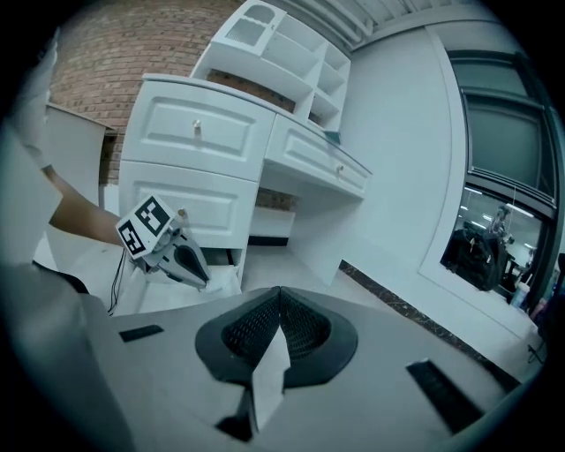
<question>Find the distance between the desk at column 194, row 132 and the camera.</question>
<answer>Roughly 261mm from the viewpoint.</answer>
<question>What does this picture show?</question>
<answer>A fisheye view from a gripper shows a white desk with drawers and shelves against a brick-patterned wall, with another marker-tagged gripper reaching toward a low open drawer.</answer>
<question>How do the spot at pixel column 186, row 192 and the spot at pixel column 216, row 277 compare, which is closer to the camera?</question>
<answer>That's the spot at pixel column 186, row 192.</answer>
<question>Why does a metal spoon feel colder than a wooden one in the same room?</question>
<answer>Metal conducts heat away from your hand faster than wood does.</answer>
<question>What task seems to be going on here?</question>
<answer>Someone seems to be using a gripper to open or reach into a low drawer.</answer>
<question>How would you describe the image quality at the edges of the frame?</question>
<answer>Distorted and dark, like a fisheye lens</answer>
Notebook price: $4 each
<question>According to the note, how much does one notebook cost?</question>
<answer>$4</answer>
<question>What's the camera's distance to the spot at pixel column 361, row 240?</question>
<answer>It's roughly 948mm from the lens.</answer>
